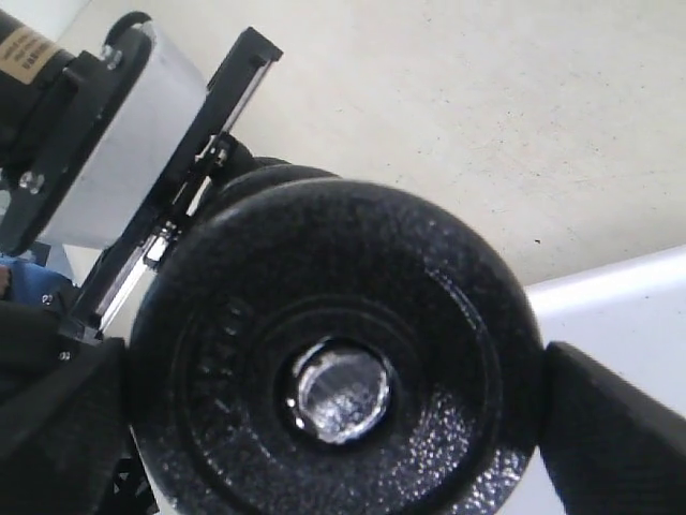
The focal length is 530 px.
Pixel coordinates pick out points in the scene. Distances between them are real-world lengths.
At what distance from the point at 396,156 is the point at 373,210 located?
1.102 feet

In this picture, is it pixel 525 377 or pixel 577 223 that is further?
pixel 577 223

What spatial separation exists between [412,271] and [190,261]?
0.124 feet

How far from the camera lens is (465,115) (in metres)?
0.399

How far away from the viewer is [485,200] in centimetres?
36.9

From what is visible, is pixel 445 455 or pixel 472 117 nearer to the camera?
pixel 445 455

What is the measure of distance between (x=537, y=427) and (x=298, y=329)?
0.046 m

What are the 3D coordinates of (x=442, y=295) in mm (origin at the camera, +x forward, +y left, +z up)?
(91, -17, -10)

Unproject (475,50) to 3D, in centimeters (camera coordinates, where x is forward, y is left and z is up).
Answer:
(41.4, -10.5, 14.4)

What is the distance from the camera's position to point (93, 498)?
8.6cm

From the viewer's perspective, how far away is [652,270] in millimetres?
300

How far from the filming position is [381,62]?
0.459 m

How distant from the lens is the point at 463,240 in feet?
0.299

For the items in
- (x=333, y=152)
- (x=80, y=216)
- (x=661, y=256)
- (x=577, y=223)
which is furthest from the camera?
(x=333, y=152)

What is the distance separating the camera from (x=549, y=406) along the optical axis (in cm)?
9.7

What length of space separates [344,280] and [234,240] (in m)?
0.020

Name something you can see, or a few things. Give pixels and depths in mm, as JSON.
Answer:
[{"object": "dumbbell bar", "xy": [342, 392], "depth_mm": 88}, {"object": "plate", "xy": [332, 353], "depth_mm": 90}]

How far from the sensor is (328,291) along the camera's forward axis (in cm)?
9.1
